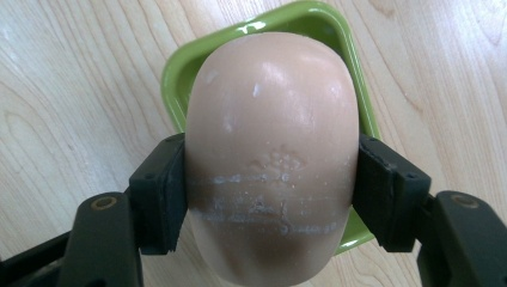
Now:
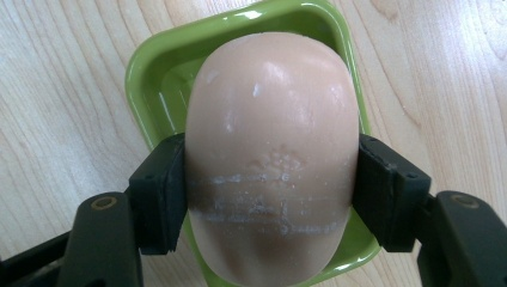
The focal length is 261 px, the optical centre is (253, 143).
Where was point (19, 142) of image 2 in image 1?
[68, 145]
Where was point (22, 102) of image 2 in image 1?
[69, 110]
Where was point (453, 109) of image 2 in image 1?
[452, 94]
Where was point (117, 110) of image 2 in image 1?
[149, 112]
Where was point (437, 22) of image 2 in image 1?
[431, 14]
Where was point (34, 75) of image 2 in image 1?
[78, 87]
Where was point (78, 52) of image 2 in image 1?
[114, 63]
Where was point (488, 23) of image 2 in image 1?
[480, 12]
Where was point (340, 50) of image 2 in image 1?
[343, 49]
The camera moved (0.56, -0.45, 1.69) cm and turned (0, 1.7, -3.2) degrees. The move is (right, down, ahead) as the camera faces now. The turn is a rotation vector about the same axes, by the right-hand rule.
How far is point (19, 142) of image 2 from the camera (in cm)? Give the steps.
In image 1: (68, 145)
Lens distortion: small
Corrected for the turn = (68, 145) rotated by (0, -1.7, 3.2) degrees = (56, 134)
Disparity in x = 56 - 19 = 37 px
Pixels from centre = 56 - 253 = -197 px
Depth = (focal length · move right - pixels from centre · move ahead) / disparity = (261 · 0.56 - (-197) · 1.69) / 37 = (146.16 - (-332.93)) / 37 = 479.09 / 37 = 12.9 cm
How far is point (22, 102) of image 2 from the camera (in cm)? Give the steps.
In image 1: (69, 110)
Lens distortion: small
Corrected for the turn = (69, 110) rotated by (0, -1.7, 3.2) degrees = (59, 99)
Disparity in x = 59 - 22 = 37 px
Pixels from centre = 59 - 253 = -194 px
Depth = (focal length · move right - pixels from centre · move ahead) / disparity = (261 · 0.56 - (-194) · 1.69) / 37 = (146.16 - (-327.86)) / 37 = 474.02 / 37 = 12.8 cm
